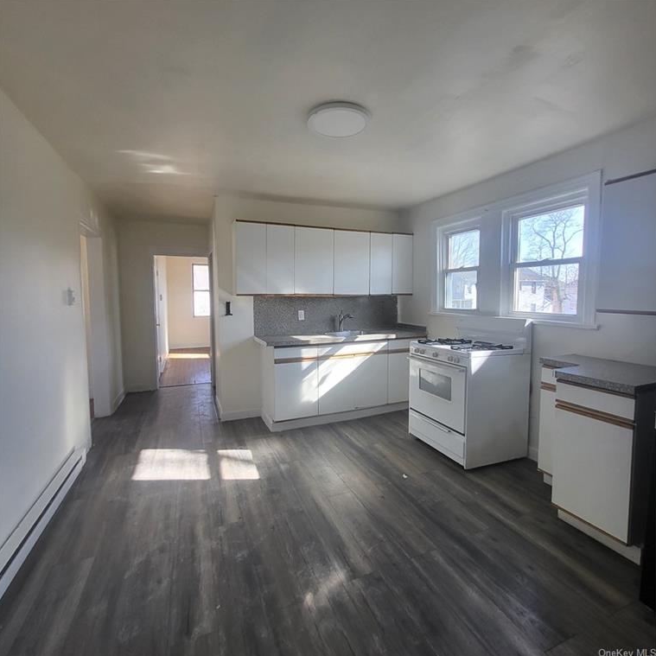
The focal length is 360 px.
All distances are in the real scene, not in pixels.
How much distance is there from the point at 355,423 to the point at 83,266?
12.2 ft

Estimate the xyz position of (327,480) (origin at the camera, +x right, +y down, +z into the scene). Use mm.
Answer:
(-7, 1145, 2684)

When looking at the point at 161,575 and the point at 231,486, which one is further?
the point at 231,486

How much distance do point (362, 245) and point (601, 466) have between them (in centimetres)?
303

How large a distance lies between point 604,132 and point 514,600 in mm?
2793

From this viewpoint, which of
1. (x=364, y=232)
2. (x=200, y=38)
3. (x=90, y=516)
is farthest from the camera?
(x=364, y=232)

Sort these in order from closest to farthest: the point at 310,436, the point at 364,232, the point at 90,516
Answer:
1. the point at 90,516
2. the point at 310,436
3. the point at 364,232

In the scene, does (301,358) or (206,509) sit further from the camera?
(301,358)

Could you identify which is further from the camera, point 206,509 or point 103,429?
point 103,429

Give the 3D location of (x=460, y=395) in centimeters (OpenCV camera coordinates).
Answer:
(104, 53, 281)

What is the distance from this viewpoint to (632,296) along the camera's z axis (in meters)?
2.17

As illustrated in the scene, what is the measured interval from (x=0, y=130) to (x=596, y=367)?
3544 mm

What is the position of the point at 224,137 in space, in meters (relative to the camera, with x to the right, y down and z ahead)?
(-0.70, -1.27, 2.41)

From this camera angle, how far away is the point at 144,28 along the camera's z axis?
1.42 m

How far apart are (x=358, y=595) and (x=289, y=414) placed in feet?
6.80

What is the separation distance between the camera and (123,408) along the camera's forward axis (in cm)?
445

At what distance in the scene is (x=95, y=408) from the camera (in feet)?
13.5

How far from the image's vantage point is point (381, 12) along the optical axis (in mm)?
1332

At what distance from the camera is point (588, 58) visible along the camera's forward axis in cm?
160

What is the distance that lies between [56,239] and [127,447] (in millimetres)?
1882

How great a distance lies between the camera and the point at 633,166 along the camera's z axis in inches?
89.7

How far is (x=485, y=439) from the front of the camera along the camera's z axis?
2.84m

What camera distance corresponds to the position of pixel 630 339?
7.60ft
